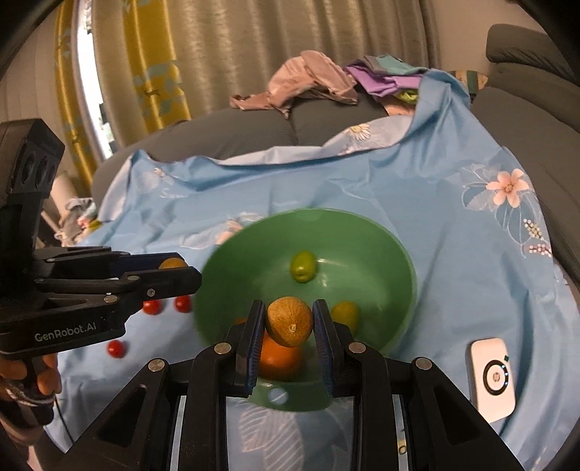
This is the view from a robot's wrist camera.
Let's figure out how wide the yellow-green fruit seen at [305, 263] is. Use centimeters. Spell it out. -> three centimetres
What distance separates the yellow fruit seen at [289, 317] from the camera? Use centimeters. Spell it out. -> eleven centimetres
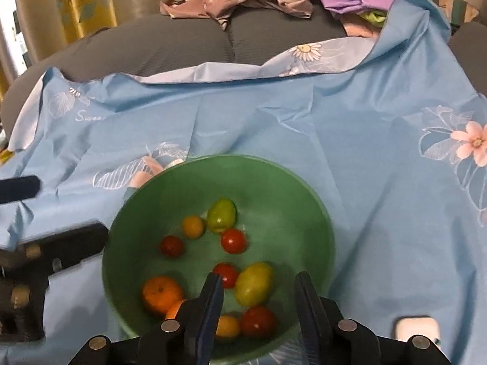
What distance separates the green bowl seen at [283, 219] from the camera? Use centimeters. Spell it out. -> twenty-seven centimetres
